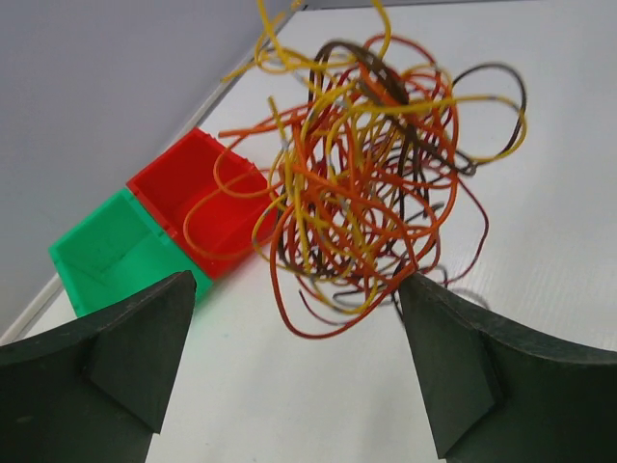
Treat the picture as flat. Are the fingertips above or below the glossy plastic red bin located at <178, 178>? Below.
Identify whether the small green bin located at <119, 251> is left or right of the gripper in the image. Left.
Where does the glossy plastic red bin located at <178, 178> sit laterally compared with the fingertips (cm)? Left 17.5 centimeters.
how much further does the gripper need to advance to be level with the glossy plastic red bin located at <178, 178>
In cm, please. 30.6 centimeters.
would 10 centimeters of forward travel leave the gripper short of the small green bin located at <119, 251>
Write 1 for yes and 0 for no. 1
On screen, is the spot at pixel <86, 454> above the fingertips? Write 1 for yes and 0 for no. 0.
